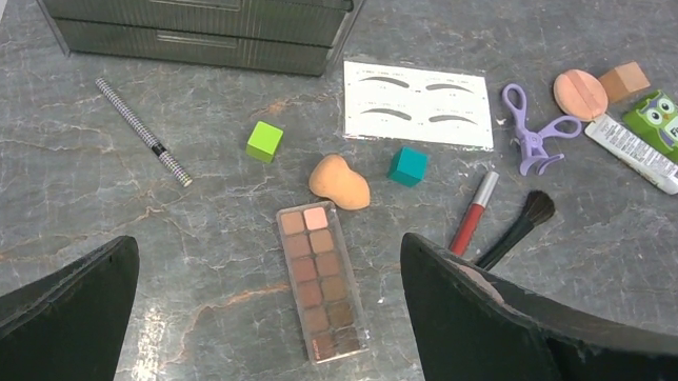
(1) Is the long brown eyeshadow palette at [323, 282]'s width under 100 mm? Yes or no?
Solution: Yes
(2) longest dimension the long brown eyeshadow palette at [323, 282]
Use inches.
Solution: 5.0
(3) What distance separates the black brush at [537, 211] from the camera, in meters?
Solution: 0.426
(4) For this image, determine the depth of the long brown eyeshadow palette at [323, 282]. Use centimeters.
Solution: 38.0
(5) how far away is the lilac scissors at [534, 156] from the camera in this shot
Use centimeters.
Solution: 42.2
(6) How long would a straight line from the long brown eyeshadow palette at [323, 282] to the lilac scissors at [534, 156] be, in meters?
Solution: 0.233
